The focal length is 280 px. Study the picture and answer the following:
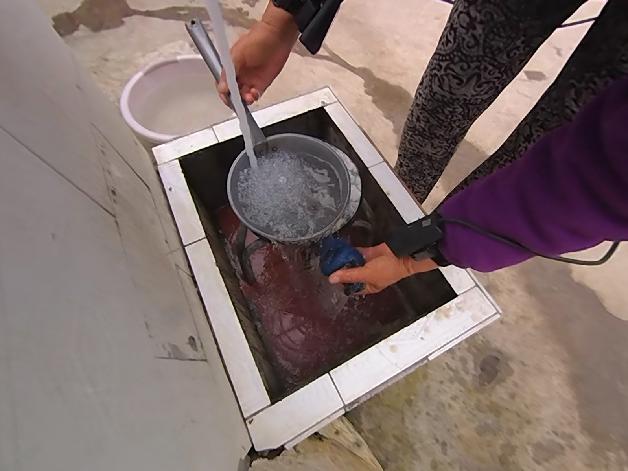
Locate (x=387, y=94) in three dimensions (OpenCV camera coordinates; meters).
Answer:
(0.324, -0.618, 1.245)

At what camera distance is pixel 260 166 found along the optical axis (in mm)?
453

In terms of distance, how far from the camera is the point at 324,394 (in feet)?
1.304

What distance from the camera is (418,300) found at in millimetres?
597

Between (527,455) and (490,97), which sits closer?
(490,97)

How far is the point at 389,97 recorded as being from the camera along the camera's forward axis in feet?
4.060

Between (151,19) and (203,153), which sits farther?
(151,19)

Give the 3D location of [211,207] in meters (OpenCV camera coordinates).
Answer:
(-0.273, -0.075, 0.751)

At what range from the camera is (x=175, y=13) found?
137.2 cm

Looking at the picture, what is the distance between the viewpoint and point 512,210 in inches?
11.00

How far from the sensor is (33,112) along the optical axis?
0.221 metres

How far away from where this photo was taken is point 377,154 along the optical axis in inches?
22.55

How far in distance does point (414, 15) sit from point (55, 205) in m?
1.892

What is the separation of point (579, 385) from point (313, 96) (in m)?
1.054

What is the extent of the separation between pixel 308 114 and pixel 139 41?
3.830 feet

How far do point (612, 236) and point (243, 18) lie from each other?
5.593 feet

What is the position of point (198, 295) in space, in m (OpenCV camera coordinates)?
(-0.184, 0.095, 0.451)

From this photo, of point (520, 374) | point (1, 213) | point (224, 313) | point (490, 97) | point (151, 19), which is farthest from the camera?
point (151, 19)

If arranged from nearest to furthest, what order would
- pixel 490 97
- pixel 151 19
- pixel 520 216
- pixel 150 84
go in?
pixel 520 216, pixel 490 97, pixel 150 84, pixel 151 19

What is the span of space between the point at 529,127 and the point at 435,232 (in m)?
0.333

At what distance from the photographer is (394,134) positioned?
1.109 m

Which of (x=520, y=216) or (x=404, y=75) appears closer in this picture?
(x=520, y=216)

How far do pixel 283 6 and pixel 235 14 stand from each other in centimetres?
137.2
